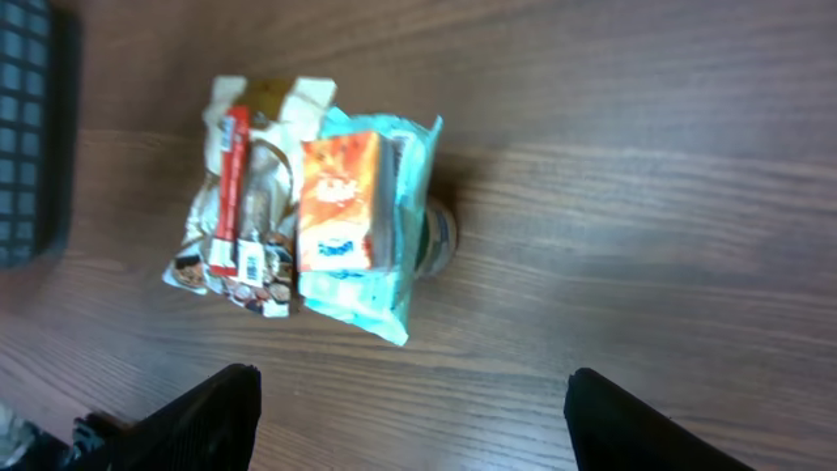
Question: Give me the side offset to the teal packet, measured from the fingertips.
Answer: left 1.2 in

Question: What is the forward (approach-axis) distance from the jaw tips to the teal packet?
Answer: 5.1 in

